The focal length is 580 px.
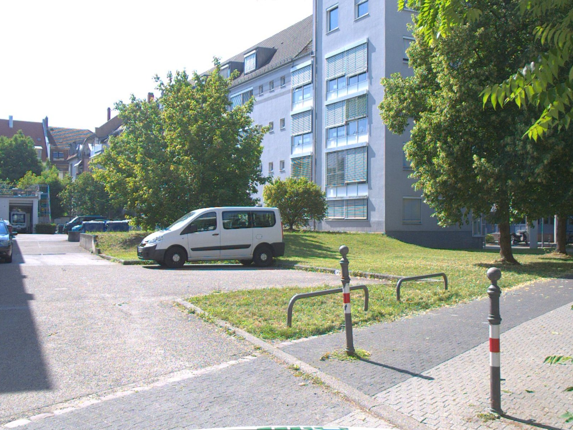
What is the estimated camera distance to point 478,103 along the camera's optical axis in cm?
1729

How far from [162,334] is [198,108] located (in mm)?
20350

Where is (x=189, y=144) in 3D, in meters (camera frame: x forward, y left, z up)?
(25.76, 4.32, 3.00)

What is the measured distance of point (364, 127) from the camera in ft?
120

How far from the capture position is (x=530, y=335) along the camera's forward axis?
716 cm

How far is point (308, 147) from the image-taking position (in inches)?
1628

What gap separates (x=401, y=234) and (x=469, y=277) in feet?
68.1

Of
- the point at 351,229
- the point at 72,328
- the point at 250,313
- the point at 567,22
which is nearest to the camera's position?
the point at 567,22

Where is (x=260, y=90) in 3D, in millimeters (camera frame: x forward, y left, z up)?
(47467, 2169, 9795)

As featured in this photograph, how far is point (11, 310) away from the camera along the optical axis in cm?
875

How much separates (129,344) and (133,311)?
2.29 metres

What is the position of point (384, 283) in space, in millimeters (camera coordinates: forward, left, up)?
(11536, -1952, -1287)

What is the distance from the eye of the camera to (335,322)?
7.72m

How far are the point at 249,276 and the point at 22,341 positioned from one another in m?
8.64

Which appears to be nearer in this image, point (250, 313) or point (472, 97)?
point (250, 313)

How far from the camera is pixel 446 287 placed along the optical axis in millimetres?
11389

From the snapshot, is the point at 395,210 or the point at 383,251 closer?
the point at 383,251

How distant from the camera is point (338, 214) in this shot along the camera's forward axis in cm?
3807

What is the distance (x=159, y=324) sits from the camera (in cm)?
784

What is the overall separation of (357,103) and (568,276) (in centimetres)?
2308

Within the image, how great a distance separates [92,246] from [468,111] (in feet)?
59.6

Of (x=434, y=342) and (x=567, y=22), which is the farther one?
(x=434, y=342)

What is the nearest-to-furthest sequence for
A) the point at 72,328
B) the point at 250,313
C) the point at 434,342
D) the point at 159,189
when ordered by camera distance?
the point at 434,342 < the point at 72,328 < the point at 250,313 < the point at 159,189
